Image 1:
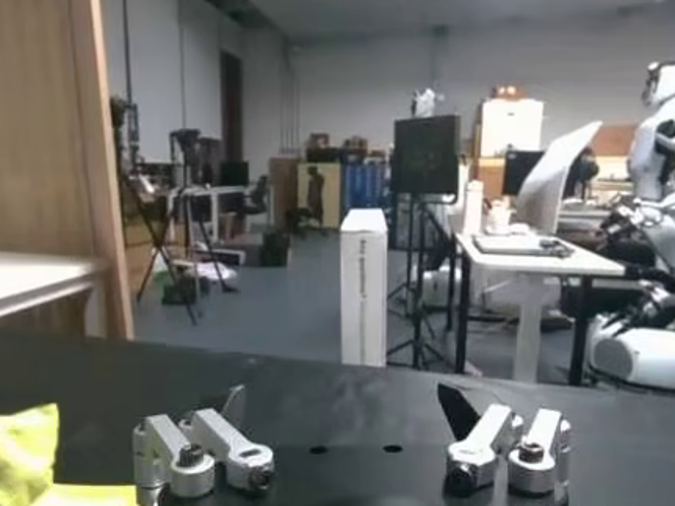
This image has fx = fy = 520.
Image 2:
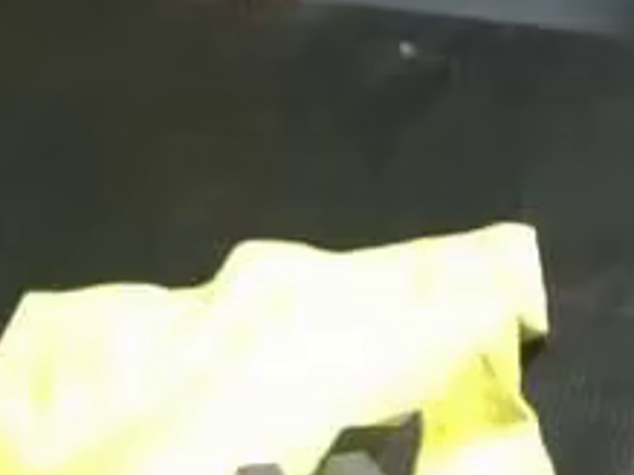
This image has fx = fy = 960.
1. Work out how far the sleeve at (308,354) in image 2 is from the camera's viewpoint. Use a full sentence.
The depth of the sleeve at (308,354) in image 2 is 27 cm.
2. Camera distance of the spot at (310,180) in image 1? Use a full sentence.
The depth of the spot at (310,180) in image 1 is 766 cm.
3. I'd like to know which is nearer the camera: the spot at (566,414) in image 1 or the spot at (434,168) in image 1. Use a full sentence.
Of the spot at (566,414) in image 1 and the spot at (434,168) in image 1, the shallower in depth is the spot at (566,414) in image 1.
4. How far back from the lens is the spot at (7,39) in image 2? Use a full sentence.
The depth of the spot at (7,39) in image 2 is 47 cm.
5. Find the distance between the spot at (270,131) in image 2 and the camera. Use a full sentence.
Measured from the camera, the spot at (270,131) in image 2 is 37 cm away.
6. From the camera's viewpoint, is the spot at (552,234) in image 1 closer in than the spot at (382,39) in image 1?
yep
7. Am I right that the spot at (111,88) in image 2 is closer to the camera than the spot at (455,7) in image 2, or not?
yep
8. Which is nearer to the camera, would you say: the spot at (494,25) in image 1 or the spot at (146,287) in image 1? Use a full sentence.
Between the spot at (146,287) in image 1 and the spot at (494,25) in image 1, the nearer to the camera turns out to be the spot at (146,287) in image 1.
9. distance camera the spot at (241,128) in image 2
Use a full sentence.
Along the camera's viewing axis, the spot at (241,128) in image 2 is 37 cm out.
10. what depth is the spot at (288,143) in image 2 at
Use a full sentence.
The spot at (288,143) in image 2 is at a depth of 36 cm.
